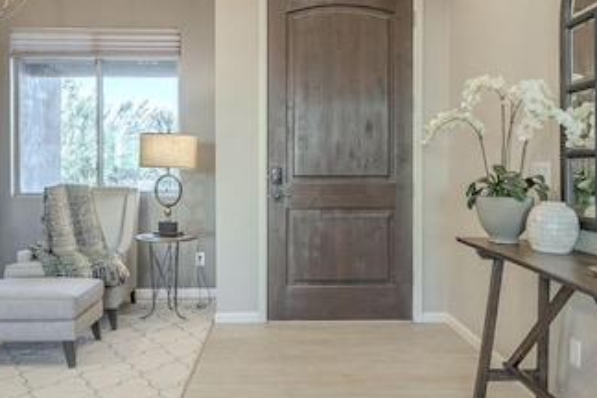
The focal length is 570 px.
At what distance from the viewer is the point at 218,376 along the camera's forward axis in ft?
10.0

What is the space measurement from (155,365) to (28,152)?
2.72 metres

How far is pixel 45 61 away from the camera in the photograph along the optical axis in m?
4.90

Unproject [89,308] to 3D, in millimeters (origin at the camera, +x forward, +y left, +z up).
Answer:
(3319, 1237, -642)

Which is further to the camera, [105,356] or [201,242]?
[201,242]

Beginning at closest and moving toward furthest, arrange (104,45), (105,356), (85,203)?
(105,356), (85,203), (104,45)

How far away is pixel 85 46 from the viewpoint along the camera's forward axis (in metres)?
4.86

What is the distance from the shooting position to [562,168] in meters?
2.51

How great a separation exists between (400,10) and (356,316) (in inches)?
88.1

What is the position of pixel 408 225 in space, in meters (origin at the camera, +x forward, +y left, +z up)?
(4.14, -0.79, -0.19)

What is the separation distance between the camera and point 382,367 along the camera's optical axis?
3.20 metres

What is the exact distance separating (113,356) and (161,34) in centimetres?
281

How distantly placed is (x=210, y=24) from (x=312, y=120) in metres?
1.51

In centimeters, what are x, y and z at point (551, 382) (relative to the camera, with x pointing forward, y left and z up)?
(266, -115, -83)

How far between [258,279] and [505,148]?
194 cm

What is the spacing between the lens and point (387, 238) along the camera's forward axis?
416 centimetres

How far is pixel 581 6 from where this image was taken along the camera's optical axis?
2326mm

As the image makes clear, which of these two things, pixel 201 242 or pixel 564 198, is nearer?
pixel 564 198

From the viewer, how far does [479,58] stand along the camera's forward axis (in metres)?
3.48

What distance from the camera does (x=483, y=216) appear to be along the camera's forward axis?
262 cm

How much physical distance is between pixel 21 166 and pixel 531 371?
4.31 m

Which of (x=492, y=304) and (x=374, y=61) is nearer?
(x=492, y=304)

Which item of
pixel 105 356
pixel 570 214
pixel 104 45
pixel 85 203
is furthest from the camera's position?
pixel 104 45
